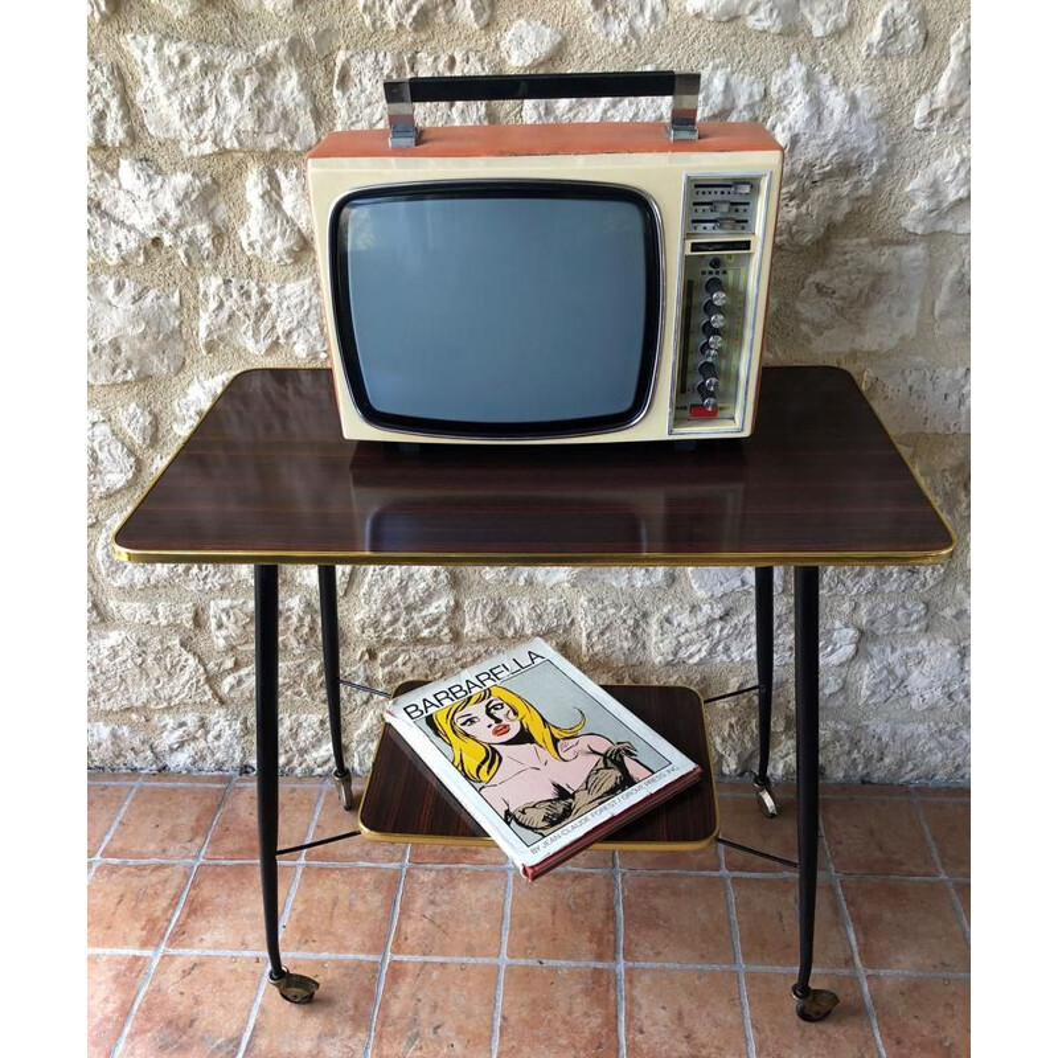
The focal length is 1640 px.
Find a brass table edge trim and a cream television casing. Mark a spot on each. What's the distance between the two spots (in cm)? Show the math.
Brass table edge trim: pixel (534, 560), depth ≈ 134.7 cm
Cream television casing: pixel (679, 245), depth ≈ 138.5 cm
Offset in the image plane ≈ 29.2 cm
Depth offset = 138.5 - 134.7 = 3.8 cm
Total distance = sqrt(offset in the image plane^2 + depth offset^2) = sqrt(29.2^2 + 3.8^2) = 29.4 cm
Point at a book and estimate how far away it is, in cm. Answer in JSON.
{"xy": [538, 753], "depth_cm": 166.7}
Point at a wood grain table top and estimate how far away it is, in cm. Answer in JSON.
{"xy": [537, 493], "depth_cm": 143.6}
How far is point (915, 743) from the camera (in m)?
1.953
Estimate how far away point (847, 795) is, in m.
1.971
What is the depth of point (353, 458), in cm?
150.2
